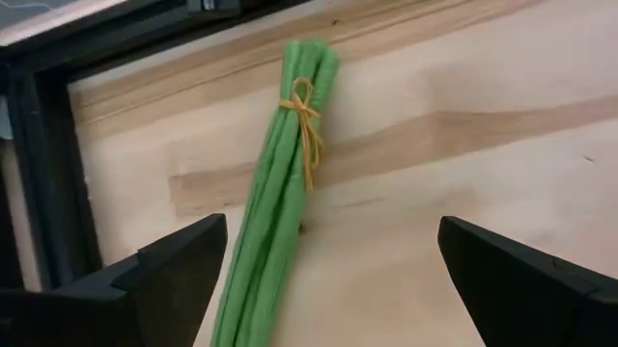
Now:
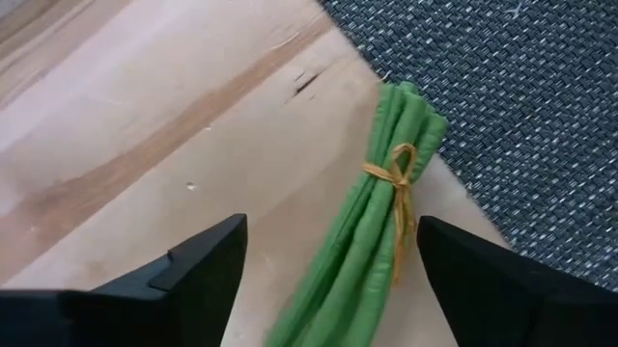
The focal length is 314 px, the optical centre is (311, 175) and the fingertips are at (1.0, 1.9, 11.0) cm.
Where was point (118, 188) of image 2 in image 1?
[521, 135]
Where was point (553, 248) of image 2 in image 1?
out of view
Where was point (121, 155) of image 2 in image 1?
[537, 109]
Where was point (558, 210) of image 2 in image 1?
out of view
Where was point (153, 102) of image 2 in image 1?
[591, 75]
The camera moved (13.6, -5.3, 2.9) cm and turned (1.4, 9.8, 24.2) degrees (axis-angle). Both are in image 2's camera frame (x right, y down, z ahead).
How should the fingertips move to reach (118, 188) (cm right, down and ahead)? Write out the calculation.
In image 1: (521, 135)
Lens distortion: small
With the camera's turn undone = (521, 135) rotated by (-1.4, -9.8, -24.2) degrees = (422, 81)
Shift in x = 422 − 118 = 304 px
Pixels from centre = 422 − 311 = 111 px
Depth = (focal length × move right − pixels from centre × move ahead) ÷ shift = (314 × 13.6 − 111 × 2.9) ÷ 304 = (4270.4 − 321.9) ÷ 304 = 3948.5 ÷ 304 = 13.0 cm
Right of the camera = (x − centre x) × depth ÷ focal length = (118 − 311) × 13.0 ÷ 314 = -8.0 cm
Down from the camera = (y − centre y) × depth ÷ focal length = (188 − 175) × 13.0 ÷ 314 = 0.5 cm
From the fingertips = (right, down, depth) − fingertips = (-8.0, 0.5, 13.0) − (1.0, 1.9, 11.0) = (-9.0, -1.4, 2.0) cm
Between the fingers? no
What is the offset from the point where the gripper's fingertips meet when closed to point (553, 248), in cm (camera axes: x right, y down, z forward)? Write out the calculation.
In image 1: out of view, so can't triangulate
Estimated depth ≈ 12.7 cm
Right of the camera ≈ 10.0 cm
Down from the camera ≈ 3.0 cm
From the fingertips = (right, down, depth) − fingertips = (10.0, 3.0, 12.7) − (1.0, 1.9, 11.0) = (9.0, 1.1, 1.7) cm
Between the fingers? no
